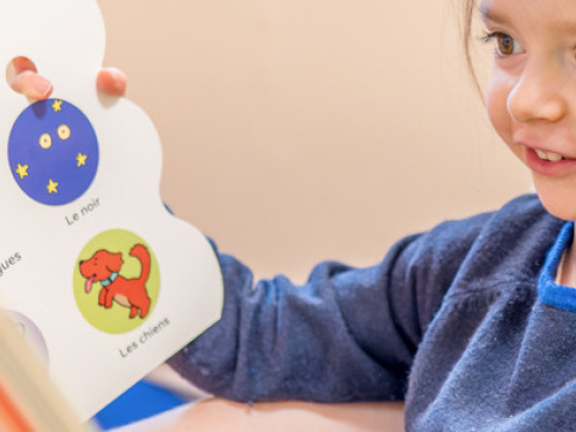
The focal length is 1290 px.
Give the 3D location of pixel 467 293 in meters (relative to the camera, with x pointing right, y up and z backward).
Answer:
(0.13, -0.06, -0.94)

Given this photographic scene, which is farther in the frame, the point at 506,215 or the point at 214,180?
the point at 214,180

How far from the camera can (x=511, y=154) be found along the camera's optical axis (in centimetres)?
138

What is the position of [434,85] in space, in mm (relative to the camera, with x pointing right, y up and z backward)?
(161, 144, -1418)

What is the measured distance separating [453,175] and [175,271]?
523mm

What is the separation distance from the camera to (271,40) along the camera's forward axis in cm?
154

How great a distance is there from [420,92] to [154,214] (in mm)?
531

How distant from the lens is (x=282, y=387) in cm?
104

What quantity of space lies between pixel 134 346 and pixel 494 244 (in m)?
0.28

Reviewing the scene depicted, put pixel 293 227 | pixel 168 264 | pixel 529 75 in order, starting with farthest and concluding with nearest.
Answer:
pixel 293 227 > pixel 168 264 > pixel 529 75

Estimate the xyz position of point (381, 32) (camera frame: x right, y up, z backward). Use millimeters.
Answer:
(105, 207, -1449)

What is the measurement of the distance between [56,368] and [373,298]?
258mm

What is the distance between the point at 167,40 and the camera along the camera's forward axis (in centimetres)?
163

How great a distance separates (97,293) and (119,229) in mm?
53

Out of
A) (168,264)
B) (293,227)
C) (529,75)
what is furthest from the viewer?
(293,227)

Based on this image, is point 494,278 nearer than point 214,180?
Yes

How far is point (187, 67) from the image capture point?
162cm

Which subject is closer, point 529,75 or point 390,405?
point 529,75

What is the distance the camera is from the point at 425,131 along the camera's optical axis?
143cm

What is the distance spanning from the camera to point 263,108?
156 cm

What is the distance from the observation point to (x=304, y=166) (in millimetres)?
1540

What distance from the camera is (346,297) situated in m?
1.04

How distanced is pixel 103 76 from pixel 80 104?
1.2 inches
